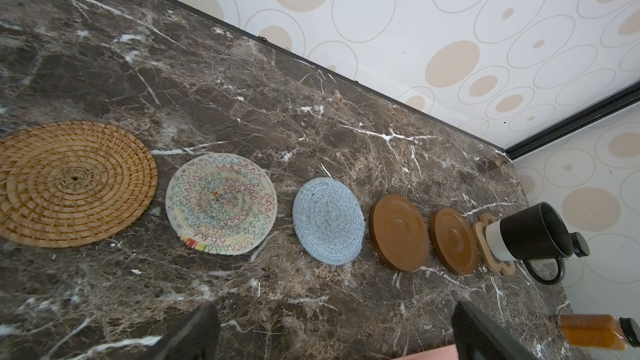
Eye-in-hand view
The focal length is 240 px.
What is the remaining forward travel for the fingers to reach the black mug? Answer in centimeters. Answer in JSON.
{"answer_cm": 25.3}
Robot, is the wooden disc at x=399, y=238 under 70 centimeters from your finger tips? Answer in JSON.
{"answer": true}
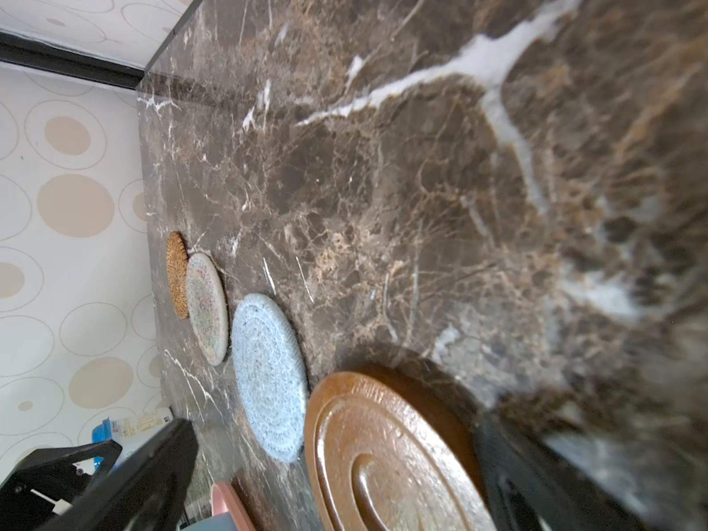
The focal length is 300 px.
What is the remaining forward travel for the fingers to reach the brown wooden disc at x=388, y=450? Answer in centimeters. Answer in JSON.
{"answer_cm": 1.2}
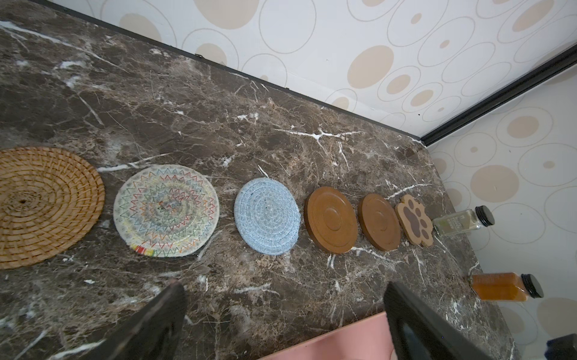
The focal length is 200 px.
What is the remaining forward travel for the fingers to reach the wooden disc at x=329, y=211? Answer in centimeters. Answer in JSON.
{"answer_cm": 22.9}
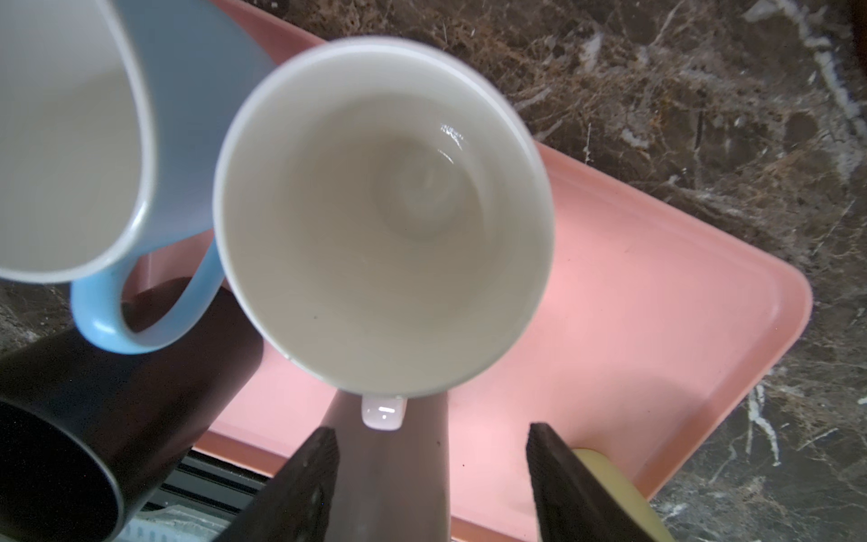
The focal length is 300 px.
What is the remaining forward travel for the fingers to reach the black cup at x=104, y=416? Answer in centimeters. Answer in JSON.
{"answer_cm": 1.8}
